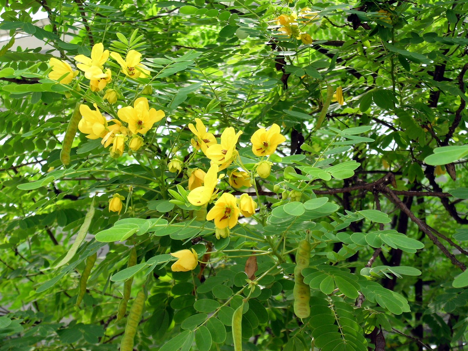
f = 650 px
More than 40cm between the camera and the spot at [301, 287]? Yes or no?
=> yes
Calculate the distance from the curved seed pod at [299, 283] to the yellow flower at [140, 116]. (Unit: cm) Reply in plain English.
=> A straight line from the curved seed pod at [299, 283] to the yellow flower at [140, 116] would be 24.4cm long.
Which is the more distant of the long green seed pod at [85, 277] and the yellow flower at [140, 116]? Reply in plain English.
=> As for the long green seed pod at [85, 277] and the yellow flower at [140, 116], the farther away is the long green seed pod.
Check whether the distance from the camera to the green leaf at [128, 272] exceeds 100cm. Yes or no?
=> no
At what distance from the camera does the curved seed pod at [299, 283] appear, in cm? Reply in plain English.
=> The curved seed pod at [299, 283] has a depth from the camera of 63.9cm.
